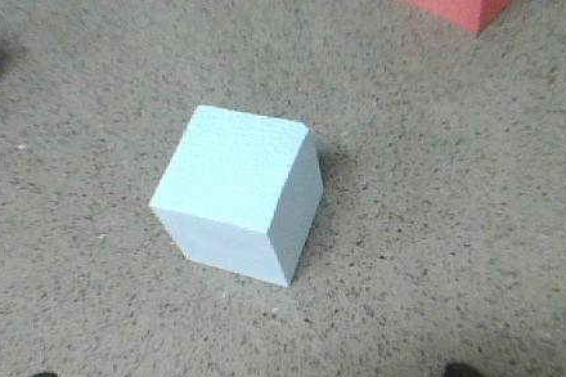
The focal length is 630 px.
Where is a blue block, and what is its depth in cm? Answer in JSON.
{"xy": [237, 196], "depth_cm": 28.5}
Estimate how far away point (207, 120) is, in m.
0.310
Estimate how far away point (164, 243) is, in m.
0.354
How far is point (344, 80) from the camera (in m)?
0.378
